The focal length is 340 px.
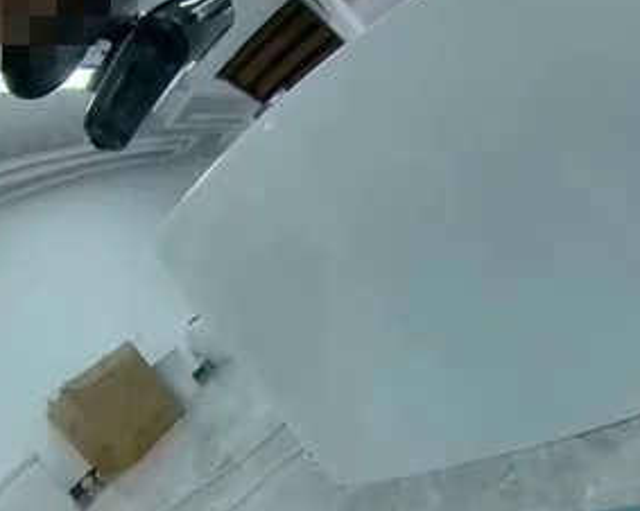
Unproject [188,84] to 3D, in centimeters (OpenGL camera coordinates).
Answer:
(-145.2, 198.7, -384.2)

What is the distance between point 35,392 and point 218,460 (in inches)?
87.75

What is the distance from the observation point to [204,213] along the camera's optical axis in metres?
0.483

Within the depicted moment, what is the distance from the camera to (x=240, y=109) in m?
5.222

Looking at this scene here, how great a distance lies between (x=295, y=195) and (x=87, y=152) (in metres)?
3.785

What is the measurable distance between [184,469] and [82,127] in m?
3.713

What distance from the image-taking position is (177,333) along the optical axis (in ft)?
11.279

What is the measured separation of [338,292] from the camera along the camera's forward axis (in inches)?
17.45

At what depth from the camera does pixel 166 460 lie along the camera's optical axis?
143.6 cm

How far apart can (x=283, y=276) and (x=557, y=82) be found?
0.383 meters

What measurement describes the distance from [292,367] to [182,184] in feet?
15.548

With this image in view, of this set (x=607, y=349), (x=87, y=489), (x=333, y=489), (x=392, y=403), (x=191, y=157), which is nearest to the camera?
(x=607, y=349)

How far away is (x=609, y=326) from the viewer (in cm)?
32.4

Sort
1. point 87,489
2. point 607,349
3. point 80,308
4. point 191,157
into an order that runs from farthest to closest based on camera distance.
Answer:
point 191,157 > point 80,308 > point 87,489 > point 607,349

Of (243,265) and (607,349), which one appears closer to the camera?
(607,349)

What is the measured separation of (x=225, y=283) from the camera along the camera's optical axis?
1.670 feet

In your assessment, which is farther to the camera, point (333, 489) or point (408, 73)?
point (333, 489)

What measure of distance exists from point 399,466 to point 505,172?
472 millimetres

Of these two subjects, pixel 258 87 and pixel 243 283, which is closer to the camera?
pixel 243 283

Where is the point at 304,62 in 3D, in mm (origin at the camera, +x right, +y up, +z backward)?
(-203, 2424, -4296)

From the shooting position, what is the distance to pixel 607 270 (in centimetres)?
31.4

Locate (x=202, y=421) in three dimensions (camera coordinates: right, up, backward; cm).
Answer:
(-67.1, -88.5, -168.4)

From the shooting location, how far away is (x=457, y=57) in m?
0.326
